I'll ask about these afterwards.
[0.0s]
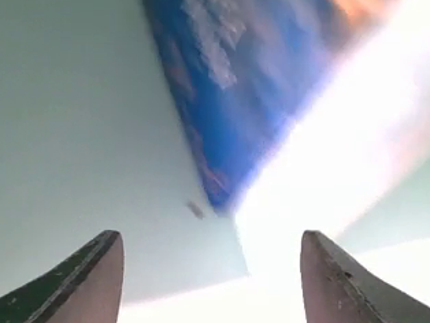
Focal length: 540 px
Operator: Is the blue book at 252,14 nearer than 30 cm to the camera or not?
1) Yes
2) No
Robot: 1) Yes
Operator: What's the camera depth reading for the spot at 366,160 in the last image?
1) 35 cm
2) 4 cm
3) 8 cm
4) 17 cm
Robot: 4) 17 cm
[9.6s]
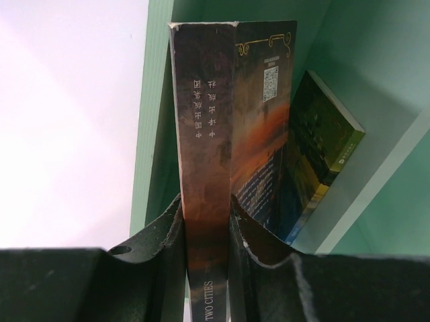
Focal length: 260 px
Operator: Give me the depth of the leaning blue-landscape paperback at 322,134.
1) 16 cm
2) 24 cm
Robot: 2) 24 cm
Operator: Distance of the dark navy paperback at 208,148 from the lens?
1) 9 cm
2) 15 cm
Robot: 1) 9 cm
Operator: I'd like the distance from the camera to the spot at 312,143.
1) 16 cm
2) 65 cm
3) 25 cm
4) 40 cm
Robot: 3) 25 cm
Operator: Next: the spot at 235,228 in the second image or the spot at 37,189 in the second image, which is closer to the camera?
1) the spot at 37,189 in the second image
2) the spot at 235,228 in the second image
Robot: 2) the spot at 235,228 in the second image
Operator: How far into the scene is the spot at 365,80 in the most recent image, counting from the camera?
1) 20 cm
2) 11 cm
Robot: 1) 20 cm
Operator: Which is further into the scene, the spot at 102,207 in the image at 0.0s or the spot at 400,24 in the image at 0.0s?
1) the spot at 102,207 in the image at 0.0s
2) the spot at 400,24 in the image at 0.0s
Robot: 1) the spot at 102,207 in the image at 0.0s
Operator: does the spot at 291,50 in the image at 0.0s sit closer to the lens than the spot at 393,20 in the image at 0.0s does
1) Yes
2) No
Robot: 2) No
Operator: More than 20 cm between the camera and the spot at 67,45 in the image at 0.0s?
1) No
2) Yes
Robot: 2) Yes
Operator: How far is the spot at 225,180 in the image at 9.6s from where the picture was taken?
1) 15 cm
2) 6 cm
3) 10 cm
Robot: 3) 10 cm
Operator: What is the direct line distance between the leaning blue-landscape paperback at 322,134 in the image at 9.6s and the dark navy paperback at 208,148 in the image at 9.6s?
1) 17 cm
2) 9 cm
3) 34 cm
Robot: 1) 17 cm
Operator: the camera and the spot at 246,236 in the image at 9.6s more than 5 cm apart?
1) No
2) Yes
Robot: 2) Yes
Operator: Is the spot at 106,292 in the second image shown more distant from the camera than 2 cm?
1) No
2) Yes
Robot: 2) Yes
